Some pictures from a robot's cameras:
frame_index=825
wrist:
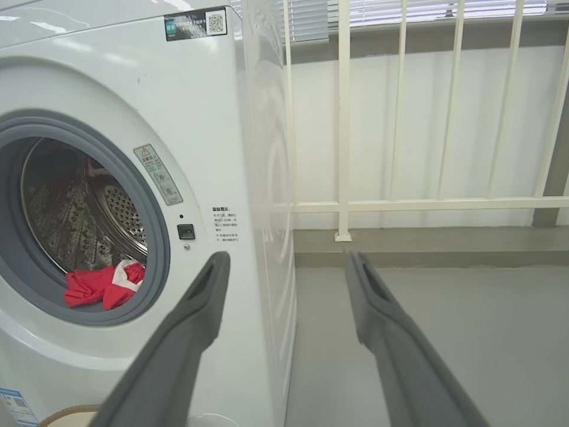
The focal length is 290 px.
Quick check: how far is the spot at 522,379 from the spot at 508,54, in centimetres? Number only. 109
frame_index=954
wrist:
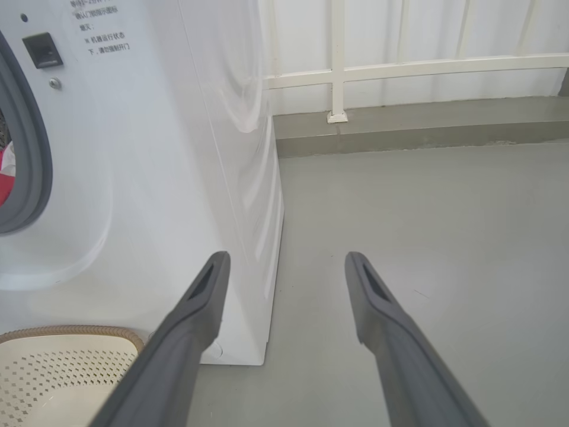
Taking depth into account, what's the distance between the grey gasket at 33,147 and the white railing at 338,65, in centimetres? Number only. 94
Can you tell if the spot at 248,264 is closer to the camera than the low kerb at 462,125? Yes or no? yes
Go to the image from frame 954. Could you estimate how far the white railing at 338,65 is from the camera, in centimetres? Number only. 99
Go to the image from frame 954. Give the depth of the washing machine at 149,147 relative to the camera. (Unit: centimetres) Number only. 23
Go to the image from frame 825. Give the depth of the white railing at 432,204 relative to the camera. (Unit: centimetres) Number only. 120
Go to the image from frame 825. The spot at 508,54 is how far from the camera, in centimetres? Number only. 108
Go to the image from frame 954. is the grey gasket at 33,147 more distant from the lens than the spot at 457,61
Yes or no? no
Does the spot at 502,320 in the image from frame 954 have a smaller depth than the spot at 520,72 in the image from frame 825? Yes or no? yes
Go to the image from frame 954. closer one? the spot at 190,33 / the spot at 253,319 spot at 190,33
